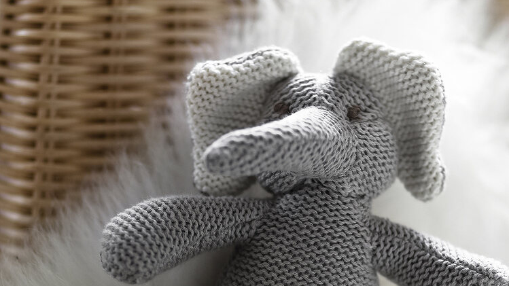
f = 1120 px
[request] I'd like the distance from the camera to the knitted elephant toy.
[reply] 461 millimetres
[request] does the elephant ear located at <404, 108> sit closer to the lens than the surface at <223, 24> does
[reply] yes
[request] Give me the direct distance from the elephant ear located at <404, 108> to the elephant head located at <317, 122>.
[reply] 54 millimetres
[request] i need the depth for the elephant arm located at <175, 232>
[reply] 447 millimetres
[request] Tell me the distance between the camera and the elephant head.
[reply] 436 millimetres
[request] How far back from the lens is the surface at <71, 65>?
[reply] 594 millimetres
